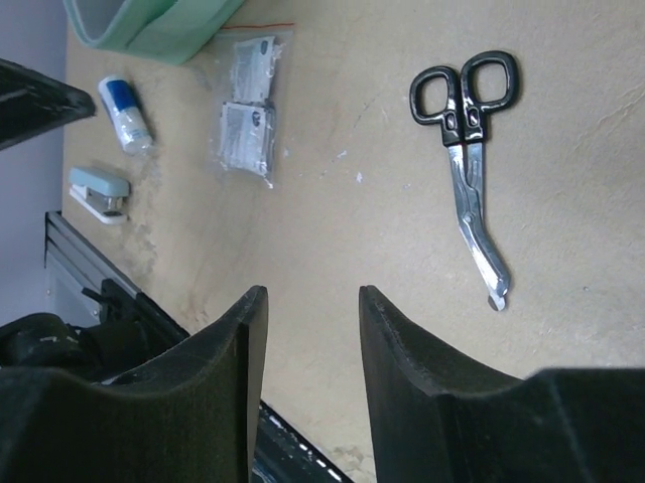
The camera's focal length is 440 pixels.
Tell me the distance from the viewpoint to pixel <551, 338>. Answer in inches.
9.5 in.

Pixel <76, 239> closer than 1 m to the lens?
Yes.

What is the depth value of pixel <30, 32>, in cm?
54.6 cm.

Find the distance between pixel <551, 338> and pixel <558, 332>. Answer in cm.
0.5 cm.

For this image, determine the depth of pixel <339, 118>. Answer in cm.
31.0 cm.

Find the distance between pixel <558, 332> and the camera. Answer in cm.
23.9 cm.

